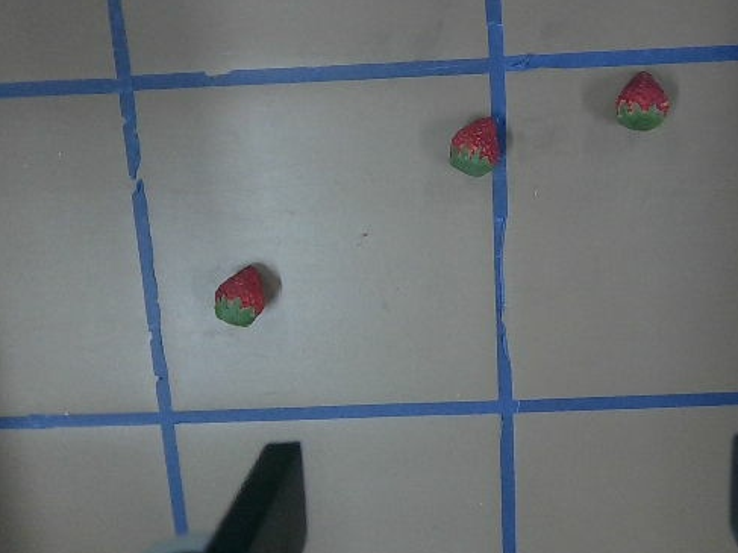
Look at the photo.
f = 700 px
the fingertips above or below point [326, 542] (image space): above
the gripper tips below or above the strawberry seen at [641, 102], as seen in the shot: below
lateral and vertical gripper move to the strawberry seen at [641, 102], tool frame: right 9.5 cm and up 9.0 cm
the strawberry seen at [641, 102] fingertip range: 30.9 cm
